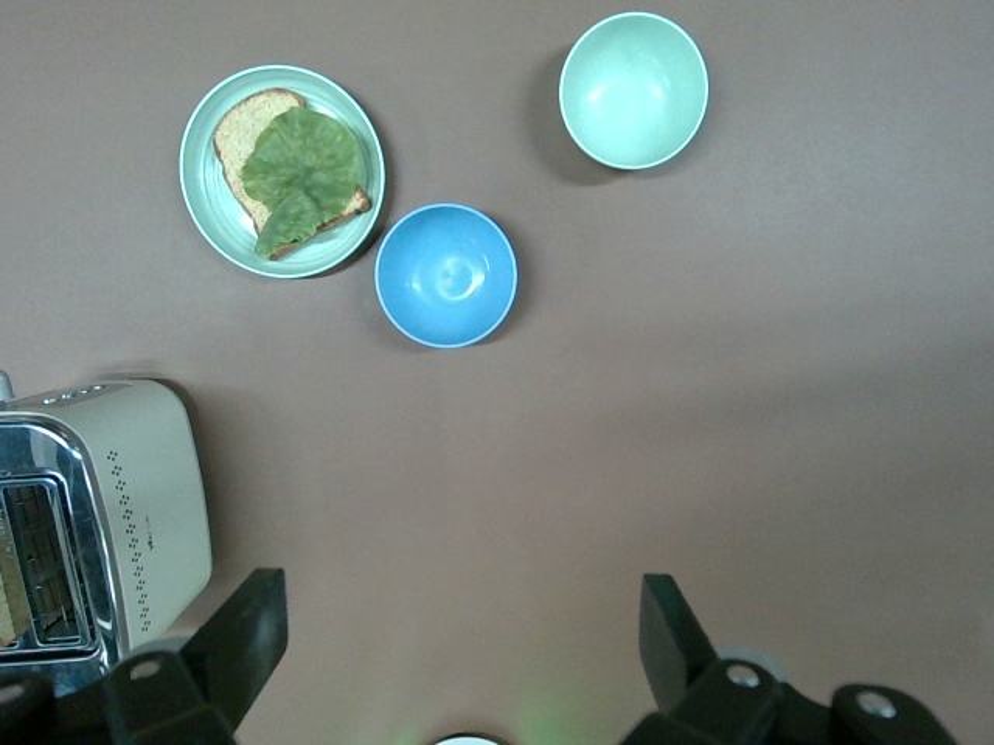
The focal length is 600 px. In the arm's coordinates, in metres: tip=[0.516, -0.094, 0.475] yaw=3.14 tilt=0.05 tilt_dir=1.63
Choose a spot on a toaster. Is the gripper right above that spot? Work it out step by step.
Toaster: at (104, 539)
Spot straight below the gripper: (491, 376)
Error right in the image ≈ -0.311 m
Error up in the image ≈ -0.102 m
Image right, in the arm's axes = (cos(yaw), sin(yaw)) = (cos(3.14), sin(3.14)) = (-1.000, 0.002)
Image up, in the arm's axes = (-sin(yaw), cos(yaw)) = (-0.002, -1.000)
Move = error right × image right + error up × image up = -0.311 × (-1.000, 0.002) + (-0.102) × (-0.002, -1.000) = (0.311, 0.101) m
New position = tip + move = (0.516, -0.094) + (0.311, 0.101) = (0.827, 0.007) m
Length of the move = √(0.311² + 0.101²) = 0.327 m
Lined up (within 0.02 m)? 0.327 ≥ 0.02, so no
